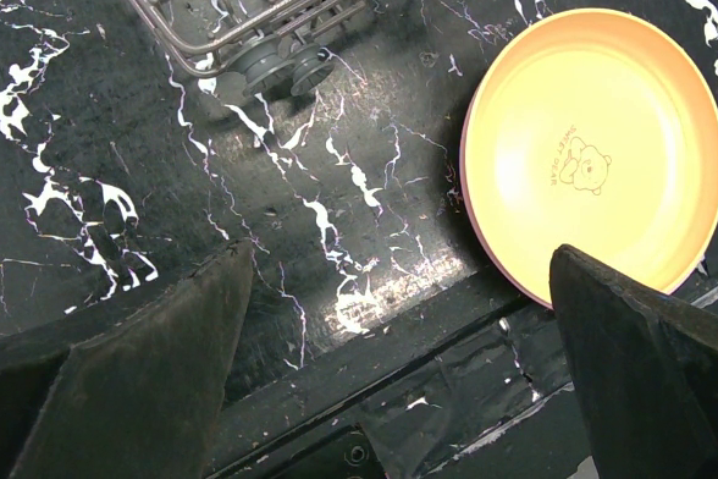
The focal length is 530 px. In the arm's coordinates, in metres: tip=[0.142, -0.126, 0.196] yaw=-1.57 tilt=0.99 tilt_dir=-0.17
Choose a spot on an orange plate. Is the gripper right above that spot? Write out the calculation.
Orange plate: pixel (594, 146)
Going straight down, the gripper lands at: (325, 245)
Gap right in the picture ≈ 0.182 m
Gap up in the picture ≈ 0.069 m
Picture right, in the arm's axes = (cos(yaw), sin(yaw)) = (cos(-1.57), sin(-1.57)) = (0.001, -1.000)
Picture up, in the arm's axes = (-sin(yaw), cos(yaw)) = (1.000, 0.001)
Move = gap right · picture right + gap up · picture up = 0.182 · (0.001, -1.000) + 0.069 · (1.000, 0.001) = (0.069, -0.182) m
New position = tip + move = (0.142, -0.126) + (0.069, -0.182) = (0.211, -0.308) m
Distance to move = √(0.069² + (-0.182)²) = 0.195 m
Lined up (within 0.02 m)? 0.195 ≥ 0.02, so no
